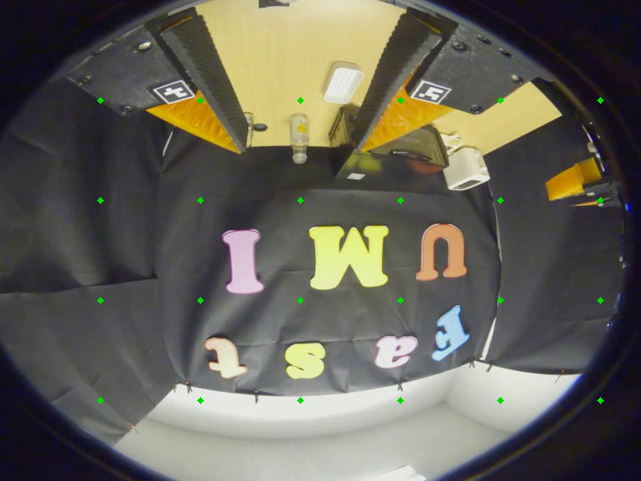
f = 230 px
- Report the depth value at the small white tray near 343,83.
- 0.411 meters, roughly.
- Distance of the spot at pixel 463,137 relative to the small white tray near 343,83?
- I'd say 0.597 meters.
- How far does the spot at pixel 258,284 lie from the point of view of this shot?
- Estimated at 0.892 meters.
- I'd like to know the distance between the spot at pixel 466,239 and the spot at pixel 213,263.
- Roughly 1.300 meters.
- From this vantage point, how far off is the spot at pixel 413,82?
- Roughly 0.060 meters from the viewpoint.
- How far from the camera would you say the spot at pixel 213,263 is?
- 0.866 meters, roughly.
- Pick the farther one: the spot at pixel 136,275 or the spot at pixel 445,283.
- The spot at pixel 445,283, I'd say.
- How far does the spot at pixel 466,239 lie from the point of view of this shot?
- Its depth is about 1.046 meters.
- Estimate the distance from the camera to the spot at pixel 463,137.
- 0.671 meters from the camera.
